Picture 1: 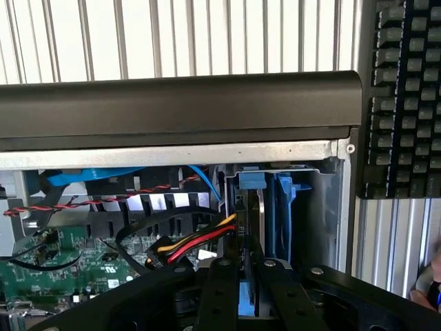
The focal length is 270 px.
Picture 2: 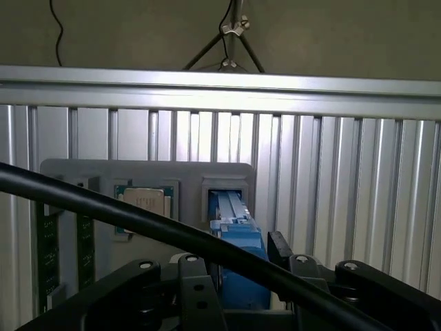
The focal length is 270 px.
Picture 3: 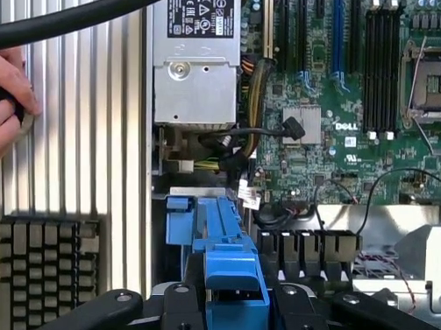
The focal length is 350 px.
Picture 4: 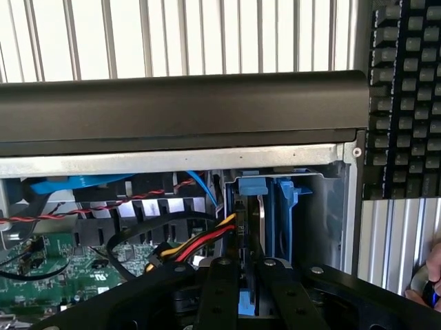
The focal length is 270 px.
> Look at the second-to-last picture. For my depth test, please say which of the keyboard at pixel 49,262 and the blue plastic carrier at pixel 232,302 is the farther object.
keyboard
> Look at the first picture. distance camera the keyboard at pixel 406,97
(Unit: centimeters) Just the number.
28.1
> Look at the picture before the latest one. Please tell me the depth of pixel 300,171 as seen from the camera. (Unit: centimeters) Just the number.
42.1
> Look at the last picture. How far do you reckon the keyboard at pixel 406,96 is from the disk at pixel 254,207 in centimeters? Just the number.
22.5
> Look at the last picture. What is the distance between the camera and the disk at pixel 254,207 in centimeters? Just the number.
17.0
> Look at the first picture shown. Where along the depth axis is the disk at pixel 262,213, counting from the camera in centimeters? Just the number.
18.0
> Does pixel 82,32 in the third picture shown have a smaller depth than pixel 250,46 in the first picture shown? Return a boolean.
False
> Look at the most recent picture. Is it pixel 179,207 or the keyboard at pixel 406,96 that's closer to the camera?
pixel 179,207
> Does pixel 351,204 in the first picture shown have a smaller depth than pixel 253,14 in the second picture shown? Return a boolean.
True
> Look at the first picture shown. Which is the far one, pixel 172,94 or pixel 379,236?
pixel 379,236
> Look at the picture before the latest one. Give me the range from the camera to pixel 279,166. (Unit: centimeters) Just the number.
42.0
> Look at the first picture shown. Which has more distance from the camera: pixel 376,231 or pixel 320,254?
pixel 376,231
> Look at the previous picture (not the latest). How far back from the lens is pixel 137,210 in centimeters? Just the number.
43.1
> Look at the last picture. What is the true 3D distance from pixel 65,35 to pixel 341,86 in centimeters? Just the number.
29.5
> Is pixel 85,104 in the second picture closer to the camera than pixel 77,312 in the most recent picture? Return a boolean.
False
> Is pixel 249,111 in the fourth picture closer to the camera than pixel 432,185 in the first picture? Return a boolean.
True
